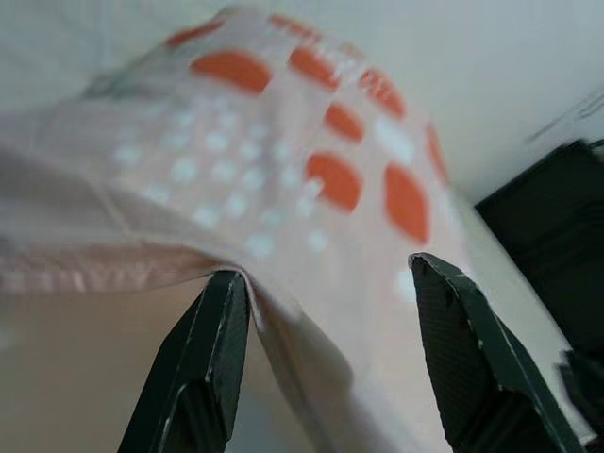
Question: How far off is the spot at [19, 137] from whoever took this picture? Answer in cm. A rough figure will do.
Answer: That's 15 cm.

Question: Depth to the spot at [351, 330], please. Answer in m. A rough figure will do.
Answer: 0.18 m or so.

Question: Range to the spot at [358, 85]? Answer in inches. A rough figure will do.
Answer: 15 in, roughly.

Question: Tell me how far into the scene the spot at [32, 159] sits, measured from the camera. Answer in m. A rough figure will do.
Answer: It's roughly 0.15 m from the lens.

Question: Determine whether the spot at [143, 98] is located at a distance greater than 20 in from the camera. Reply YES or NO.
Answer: NO

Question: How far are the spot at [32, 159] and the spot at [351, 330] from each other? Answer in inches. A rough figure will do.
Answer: It's about 6 in.

